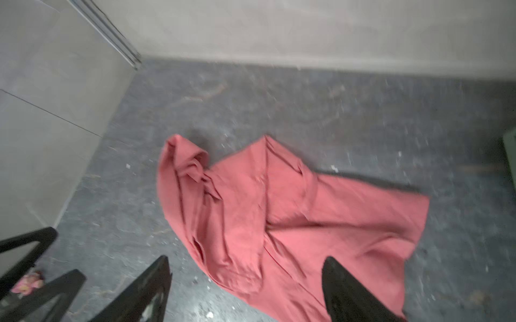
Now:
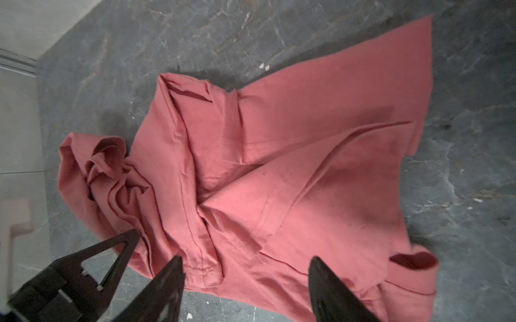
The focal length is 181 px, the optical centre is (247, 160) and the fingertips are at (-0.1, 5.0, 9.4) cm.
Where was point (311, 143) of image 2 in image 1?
[361, 228]
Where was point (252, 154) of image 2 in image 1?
[316, 216]
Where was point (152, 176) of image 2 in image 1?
[225, 194]
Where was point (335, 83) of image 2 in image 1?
[377, 202]
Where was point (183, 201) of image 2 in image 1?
[253, 223]
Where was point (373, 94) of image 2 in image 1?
[395, 218]
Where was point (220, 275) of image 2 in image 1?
[259, 288]
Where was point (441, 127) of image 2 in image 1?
[422, 250]
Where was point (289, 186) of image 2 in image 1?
[347, 247]
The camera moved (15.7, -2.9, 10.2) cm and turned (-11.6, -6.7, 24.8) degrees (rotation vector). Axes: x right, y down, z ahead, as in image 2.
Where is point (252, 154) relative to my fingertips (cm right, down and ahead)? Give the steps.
Match in image 1: (316, 216)
Lens distortion: small
Corrected for the turn = (316, 216) rotated by (11.6, 6.7, -24.8) degrees = (349, 142)
Disparity in x = 349 - 252 = 97 px
Pixels from centre = 349 - 247 = 102 px
Depth = (focal length * move right - pixels from centre * move ahead) / disparity = (181 * 15.7 - 102 * 10.2) / 97 = (2841.7 - 1040.4) / 97 = 1801.3 / 97 = 18.6 cm
Right of the camera = (x - centre x) * depth / focal length = (252 - 247) * 18.6 / 181 = 0.5 cm
Down from the camera = (y - centre y) * depth / focal length = (154 - 160) * 18.6 / 181 = -0.6 cm
Offset = (right, down, depth) - fingertips = (0.5, -0.6, 18.6) - (-0.1, 5.0, 9.4) = (0.6, -5.6, 9.2) cm
Between the fingers? no
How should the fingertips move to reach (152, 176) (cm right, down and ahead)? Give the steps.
Match in image 1: (225, 194)
Lens distortion: small
Corrected for the turn = (225, 194) rotated by (11.6, 6.7, -24.8) degrees = (254, 159)
Disparity in x = 254 - 152 = 102 px
Pixels from centre = 254 - 247 = 7 px
Depth = (focal length * move right - pixels from centre * move ahead) / disparity = (181 * 15.7 - 7 * 10.2) / 102 = (2841.7 - 71.4) / 102 = 2770.3 / 102 = 27.2 cm
Right of the camera: about -14.3 cm
Down from the camera: about 2.2 cm
Offset = (right, down, depth) - fingertips = (-14.3, 2.2, 27.2) - (-0.1, 5.0, 9.4) = (-14.2, -2.8, 17.8) cm
Between the fingers? no
